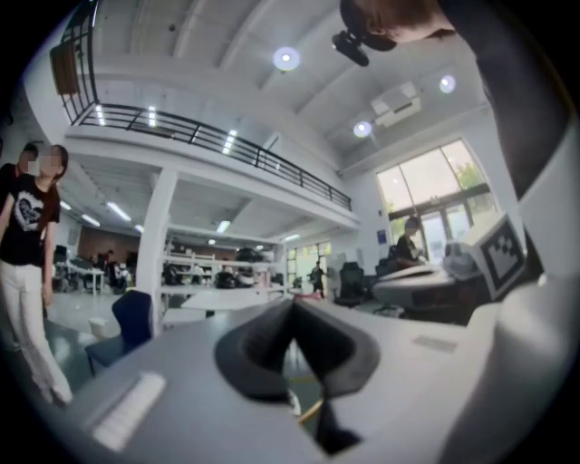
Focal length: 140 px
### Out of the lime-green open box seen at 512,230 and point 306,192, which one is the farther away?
Can't see any lime-green open box

### What's the depth of point 368,131 in this frame? Measure in centimetres. No need to be exact. Digits only.
317

### Where in the image can you see any table?
222,298

### Point 414,210 is how far from the camera? Measure in centimetres. No need to be exact. Digits only.
323

